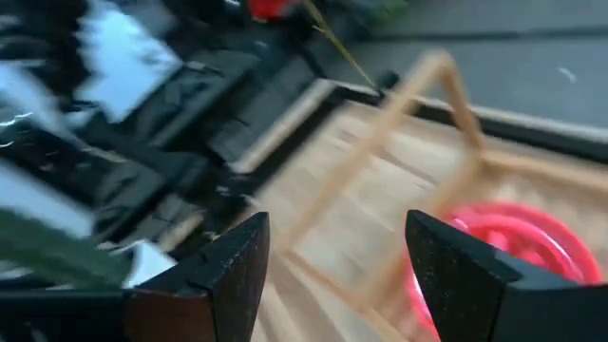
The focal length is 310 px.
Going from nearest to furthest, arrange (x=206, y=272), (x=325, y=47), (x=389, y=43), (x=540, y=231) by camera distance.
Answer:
(x=206, y=272) → (x=540, y=231) → (x=389, y=43) → (x=325, y=47)

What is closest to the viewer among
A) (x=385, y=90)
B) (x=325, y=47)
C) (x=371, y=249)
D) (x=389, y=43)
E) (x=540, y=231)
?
(x=540, y=231)

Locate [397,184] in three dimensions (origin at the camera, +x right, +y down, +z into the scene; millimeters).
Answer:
(132, 20, 461)

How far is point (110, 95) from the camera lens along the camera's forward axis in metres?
2.78

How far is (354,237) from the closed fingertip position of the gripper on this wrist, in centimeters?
34.8

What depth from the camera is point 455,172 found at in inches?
14.97

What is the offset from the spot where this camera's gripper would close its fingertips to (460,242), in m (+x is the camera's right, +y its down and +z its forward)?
(0.028, 0.000, -0.031)

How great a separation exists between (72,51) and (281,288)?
0.41 meters

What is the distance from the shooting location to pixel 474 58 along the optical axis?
195.4 cm

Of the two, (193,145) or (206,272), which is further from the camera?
(193,145)

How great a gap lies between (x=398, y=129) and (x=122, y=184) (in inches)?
40.87

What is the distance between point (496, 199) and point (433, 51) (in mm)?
2261

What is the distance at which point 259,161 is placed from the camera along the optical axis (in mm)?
745

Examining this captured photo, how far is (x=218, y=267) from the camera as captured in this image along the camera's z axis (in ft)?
0.22

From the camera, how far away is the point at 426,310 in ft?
1.05

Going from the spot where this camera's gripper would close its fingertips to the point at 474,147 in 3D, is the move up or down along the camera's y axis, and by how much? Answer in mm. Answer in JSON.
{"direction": "up", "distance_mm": 49}

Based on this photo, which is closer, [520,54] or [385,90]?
[385,90]

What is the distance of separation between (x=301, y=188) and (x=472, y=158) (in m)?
0.31

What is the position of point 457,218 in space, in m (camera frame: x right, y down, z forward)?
(0.170, 0.054, 0.353)

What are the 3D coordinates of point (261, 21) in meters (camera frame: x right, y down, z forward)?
(-0.425, -1.335, 2.721)

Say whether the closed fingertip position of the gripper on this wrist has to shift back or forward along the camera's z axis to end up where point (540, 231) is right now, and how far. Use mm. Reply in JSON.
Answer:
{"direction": "forward", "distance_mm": 188}

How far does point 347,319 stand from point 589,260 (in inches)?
9.65

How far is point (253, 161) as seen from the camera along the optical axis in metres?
0.77

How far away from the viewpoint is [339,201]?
1.676 ft

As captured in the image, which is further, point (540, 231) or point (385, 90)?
point (385, 90)

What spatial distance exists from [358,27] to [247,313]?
379.9 centimetres

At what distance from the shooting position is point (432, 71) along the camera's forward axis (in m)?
0.30
